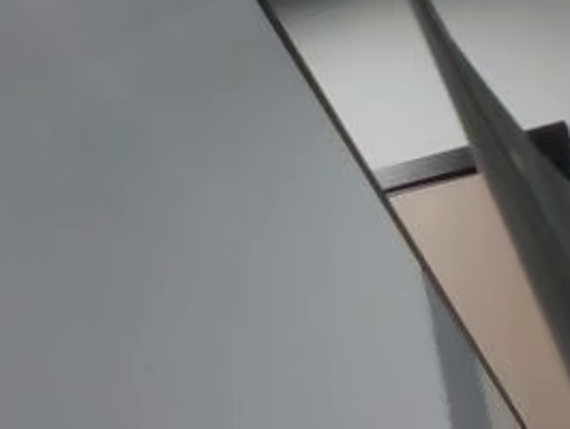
What's the depth to point (436, 361)? Measure in inches. Roughly is fine. -> approximately 45 in
Estimate how far point (436, 361) lies from point (91, 136) in the physical scene. Measure in inches. Roughly is fine. -> approximately 27 in
What is the distance between the camera and point (236, 331)? Measure in inches. Roughly is fine. -> approximately 24 in
What's the distance between point (172, 138) and point (48, 191)? Measure in inches. Roughly is fine. -> approximately 6 in
how far away is point (48, 191) from the camera in this shot
Measure in inches. Roughly is fine. -> approximately 18 in
How far off is point (429, 230) from whoever took this picture? Measure in inches. Roughly is fine. -> approximately 84 in
Please report the distance between the lens and point (172, 138). Measure in inches. Roughly is fine. -> approximately 24 in
what is distance of point (37, 33) to the camera
Measure in inches. Roughly is fine. -> approximately 19 in
